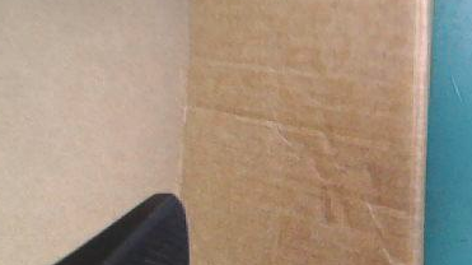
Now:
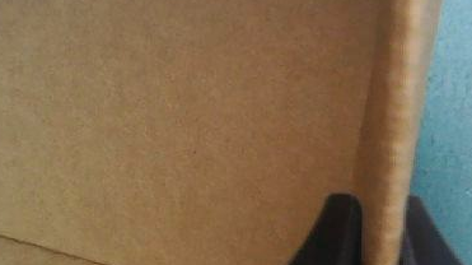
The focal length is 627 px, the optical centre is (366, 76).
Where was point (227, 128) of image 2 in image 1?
out of view
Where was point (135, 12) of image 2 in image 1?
out of view
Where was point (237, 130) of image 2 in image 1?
out of view
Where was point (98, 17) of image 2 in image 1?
out of view
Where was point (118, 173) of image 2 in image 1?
out of view
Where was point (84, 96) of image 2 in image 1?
out of view
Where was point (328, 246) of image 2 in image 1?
on the gripper
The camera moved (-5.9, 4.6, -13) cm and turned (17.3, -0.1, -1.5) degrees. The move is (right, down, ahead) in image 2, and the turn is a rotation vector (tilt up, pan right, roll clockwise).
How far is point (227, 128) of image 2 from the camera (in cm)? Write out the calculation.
Match in image 1: out of view, so can't triangulate
Estimated depth ≈ 19.3 cm
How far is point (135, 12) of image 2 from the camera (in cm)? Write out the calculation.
Match in image 1: out of view, so can't triangulate
Estimated depth ≈ 18.8 cm
